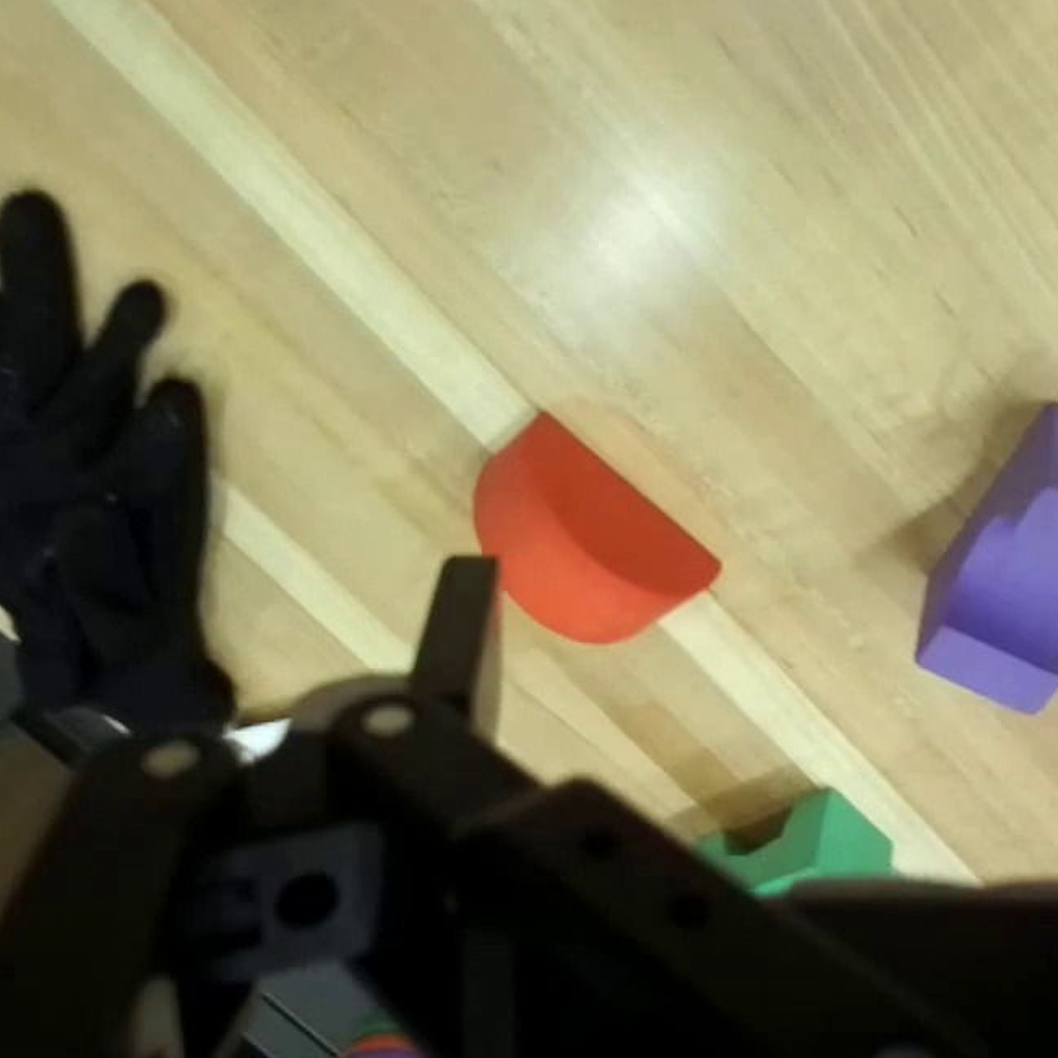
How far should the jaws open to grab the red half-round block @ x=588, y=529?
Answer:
about 5.2 cm
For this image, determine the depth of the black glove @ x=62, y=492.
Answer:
about 42.3 cm
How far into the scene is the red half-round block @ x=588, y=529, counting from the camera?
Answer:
about 36.1 cm
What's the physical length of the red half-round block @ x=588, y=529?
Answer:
about 7.5 cm
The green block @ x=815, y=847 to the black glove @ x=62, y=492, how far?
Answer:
about 29.5 cm
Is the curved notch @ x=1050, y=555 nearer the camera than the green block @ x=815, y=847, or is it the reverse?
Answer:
the curved notch
